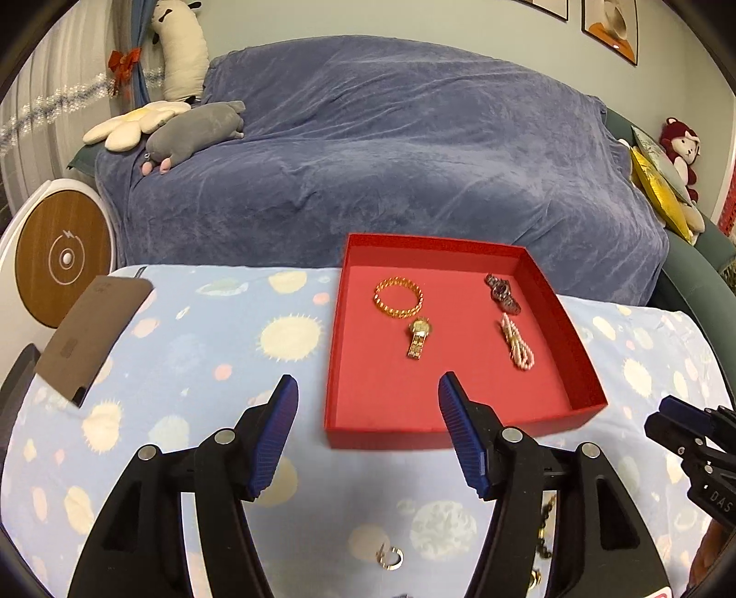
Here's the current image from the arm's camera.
the dark watch near (502, 293) depth (from camera): 32.4 cm
the spot at pixel (316, 161) depth (from camera): 71.4 cm
the spot at pixel (156, 297) depth (from camera): 30.8 cm
the red tray near (567, 322) depth (from camera): 24.8 cm
the gold watch near (418, 338) depth (from camera): 27.8 cm
the blue-grey throw near (391, 161) depth (from camera): 70.1 cm
